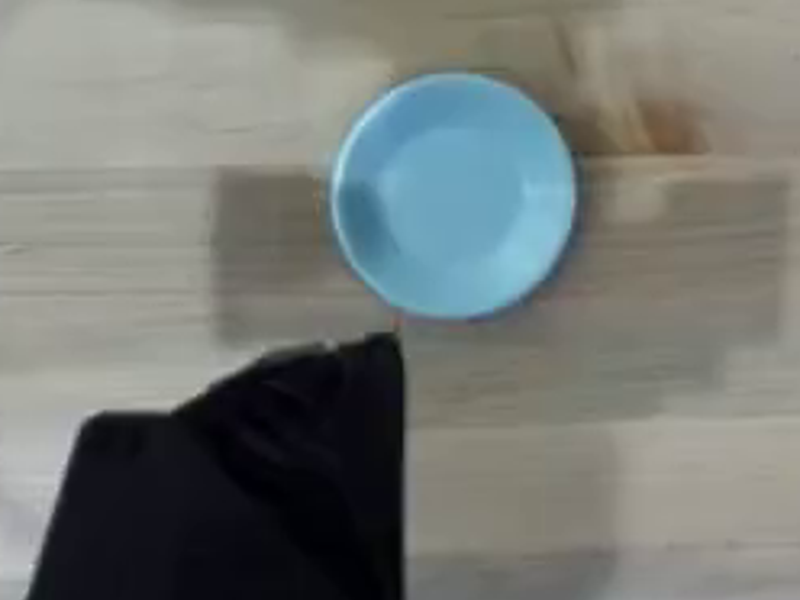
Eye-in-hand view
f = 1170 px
Side to side, the width of the small blue plate is about 8 centimetres.
